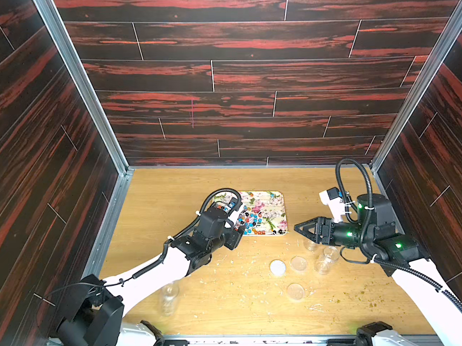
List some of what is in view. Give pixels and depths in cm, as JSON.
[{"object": "clear plastic jar lid", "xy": [298, 264], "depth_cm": 92.6}, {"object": "white patterned jar lid", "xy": [278, 268], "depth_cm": 90.7}]
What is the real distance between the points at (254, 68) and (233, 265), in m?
0.677
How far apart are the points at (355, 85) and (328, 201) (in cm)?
52.1
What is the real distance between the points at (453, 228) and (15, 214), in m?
1.228
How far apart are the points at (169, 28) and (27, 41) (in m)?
0.377
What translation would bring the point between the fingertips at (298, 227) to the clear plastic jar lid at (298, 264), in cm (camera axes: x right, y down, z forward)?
4.8, 15.7, 20.3
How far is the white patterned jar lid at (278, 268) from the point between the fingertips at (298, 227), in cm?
25.0
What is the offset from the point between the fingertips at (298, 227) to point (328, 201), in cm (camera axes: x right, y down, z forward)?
6.3, -7.4, -5.8
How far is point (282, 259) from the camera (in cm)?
93.3
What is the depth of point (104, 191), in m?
1.103
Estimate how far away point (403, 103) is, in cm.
99.8
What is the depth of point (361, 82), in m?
0.926
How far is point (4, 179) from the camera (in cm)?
62.8
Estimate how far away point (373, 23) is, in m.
0.782
